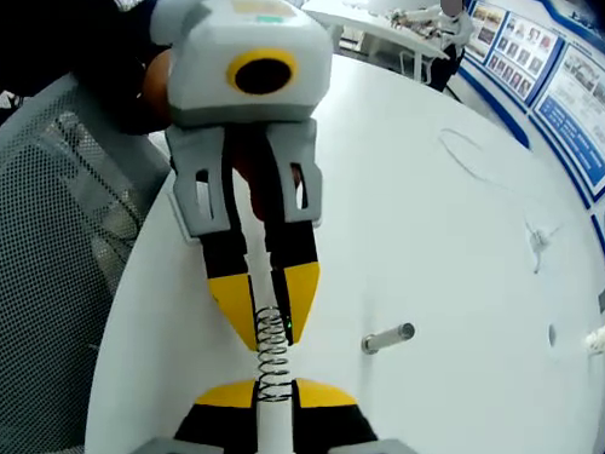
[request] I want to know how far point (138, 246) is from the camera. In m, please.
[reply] 0.203 metres
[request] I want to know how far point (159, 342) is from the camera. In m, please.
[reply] 0.161 metres
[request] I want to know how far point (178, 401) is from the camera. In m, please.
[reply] 0.139 metres
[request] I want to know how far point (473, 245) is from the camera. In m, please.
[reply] 0.285 metres
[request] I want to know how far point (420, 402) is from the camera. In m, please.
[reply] 0.169 metres
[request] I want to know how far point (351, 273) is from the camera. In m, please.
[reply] 0.228 metres
